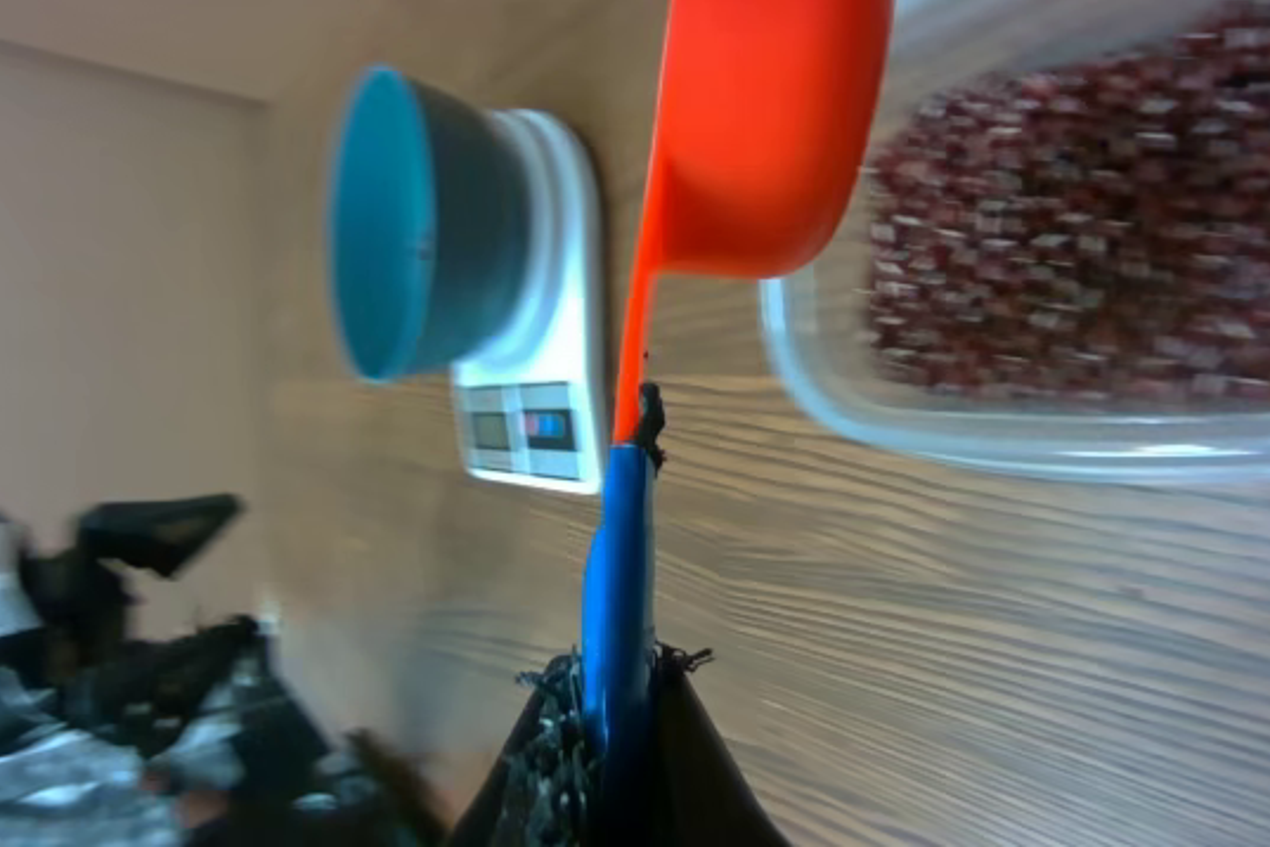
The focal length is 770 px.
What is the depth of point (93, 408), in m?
0.956
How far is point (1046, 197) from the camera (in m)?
0.200
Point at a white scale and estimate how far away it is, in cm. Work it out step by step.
Position in the image: (530, 398)
Edge pixels: (529, 112), (529, 483)
Size in the image = 483 - 112 = 371 px
Physical size ~ 21.2 cm
Distance from the camera = focal length * physical size / size in the image = 770 * 21.2 / 371 = 44.0 cm
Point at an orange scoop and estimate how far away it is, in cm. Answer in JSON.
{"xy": [772, 55], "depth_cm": 11.3}
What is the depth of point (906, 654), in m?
0.277
